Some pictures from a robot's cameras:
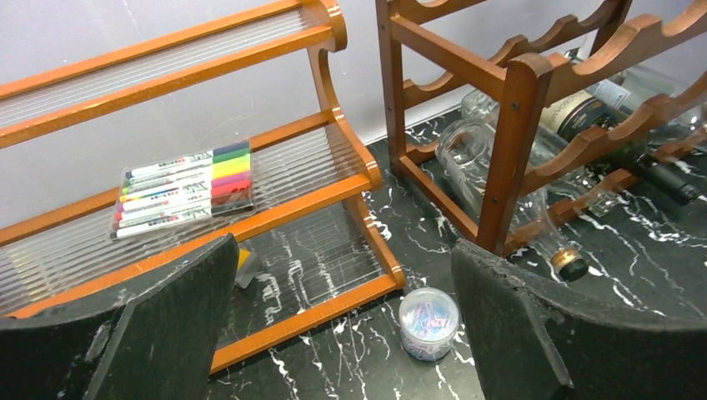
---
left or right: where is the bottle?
right

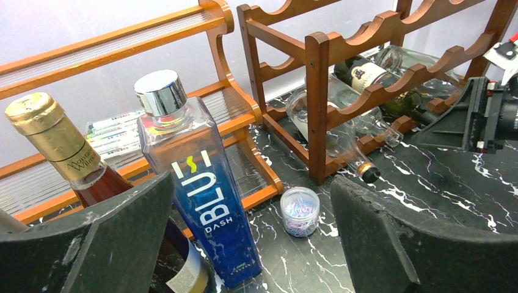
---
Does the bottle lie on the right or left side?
left

